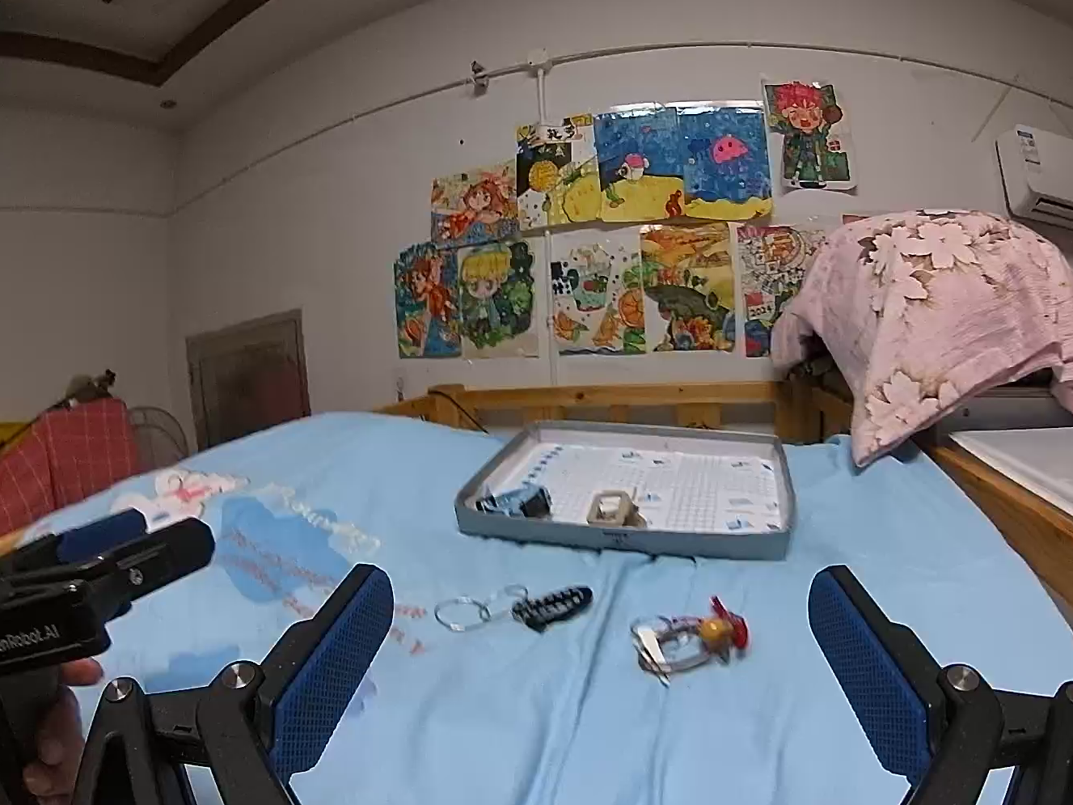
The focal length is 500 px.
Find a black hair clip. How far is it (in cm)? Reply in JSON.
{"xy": [555, 606], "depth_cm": 37.0}
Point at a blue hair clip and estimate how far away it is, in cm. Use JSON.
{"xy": [514, 502], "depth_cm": 50.3}
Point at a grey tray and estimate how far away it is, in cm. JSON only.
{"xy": [623, 538], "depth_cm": 46.0}
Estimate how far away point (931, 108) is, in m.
1.041
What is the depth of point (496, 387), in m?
1.508
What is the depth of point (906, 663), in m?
0.065
